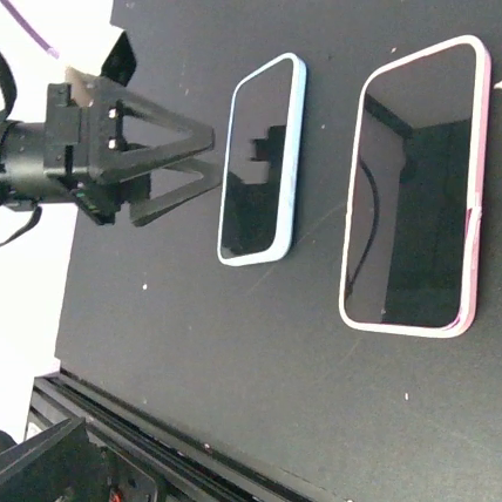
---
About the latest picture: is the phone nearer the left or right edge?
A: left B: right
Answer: B
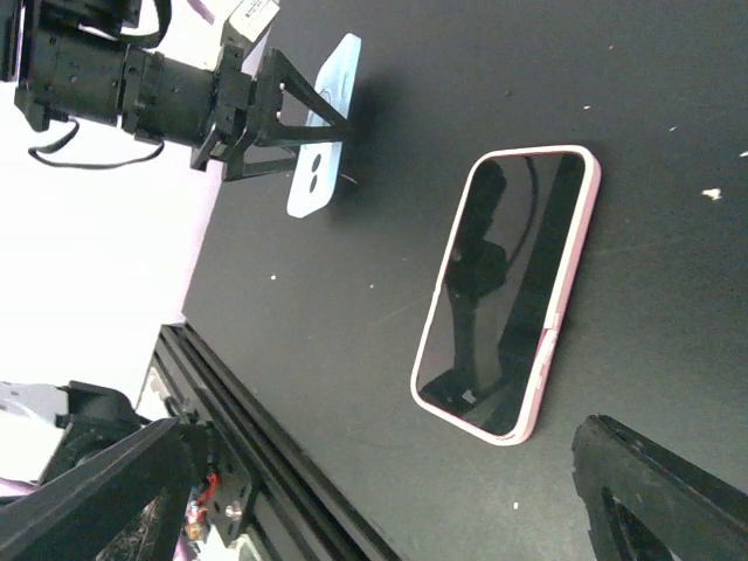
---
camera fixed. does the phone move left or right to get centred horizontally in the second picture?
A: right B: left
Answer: B
